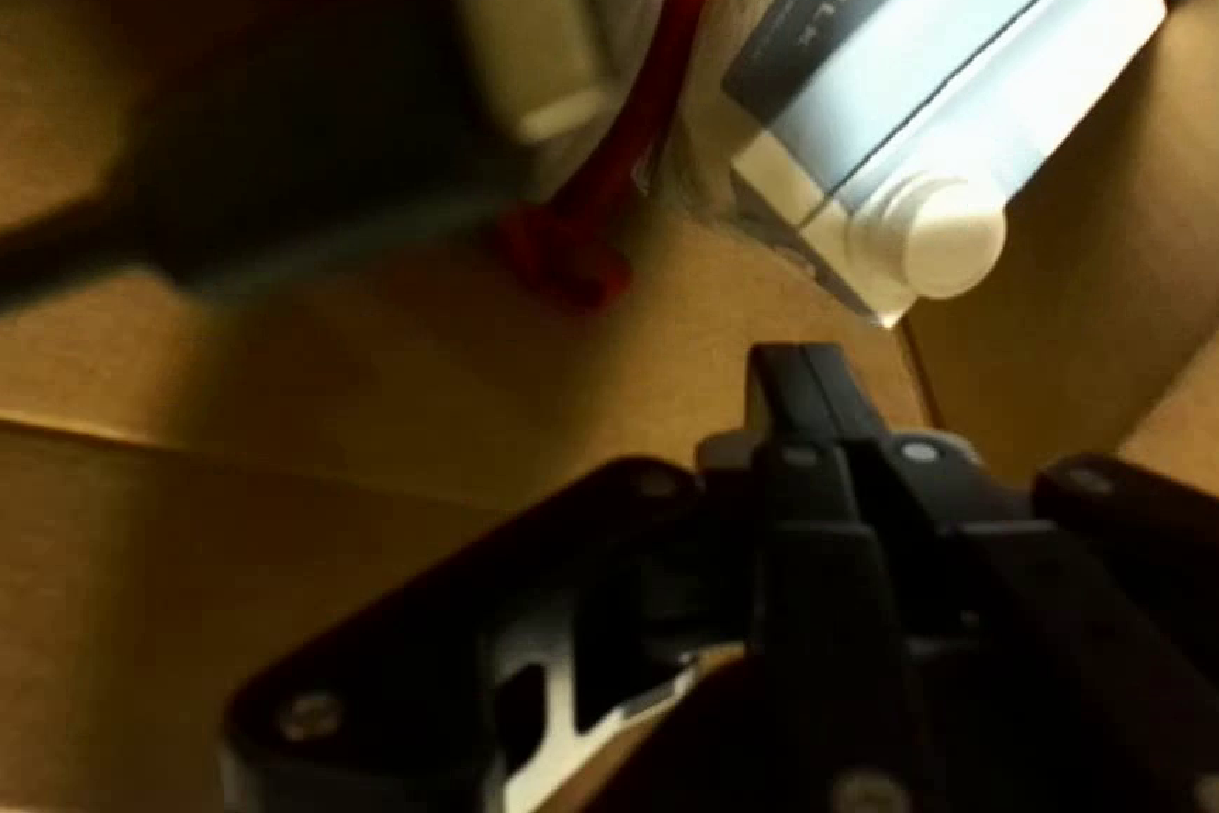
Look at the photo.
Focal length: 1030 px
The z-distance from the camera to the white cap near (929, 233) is 21cm.
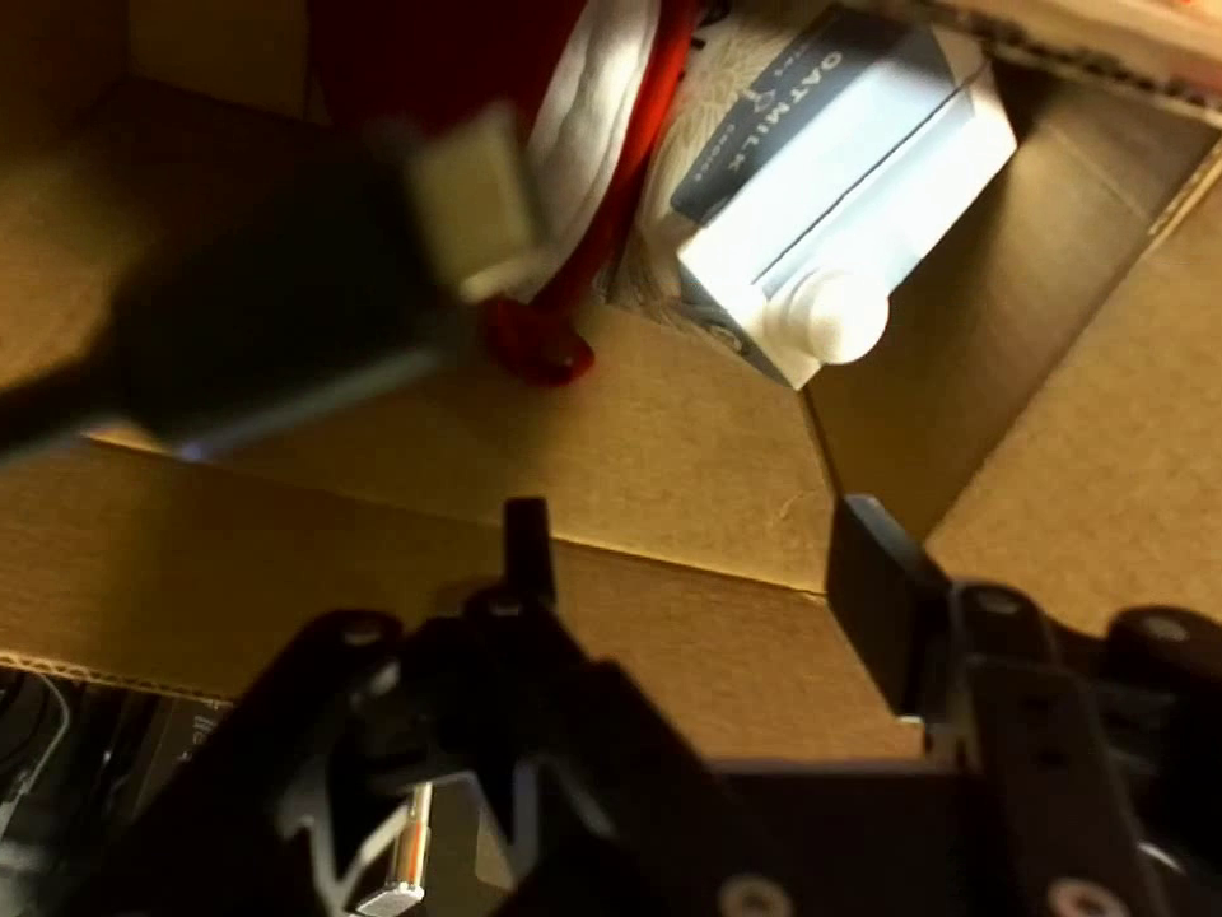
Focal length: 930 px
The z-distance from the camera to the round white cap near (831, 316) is 25cm.
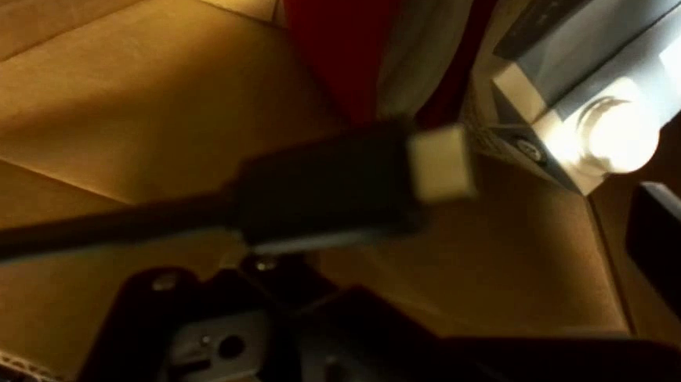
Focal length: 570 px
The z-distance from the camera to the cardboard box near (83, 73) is 29cm.
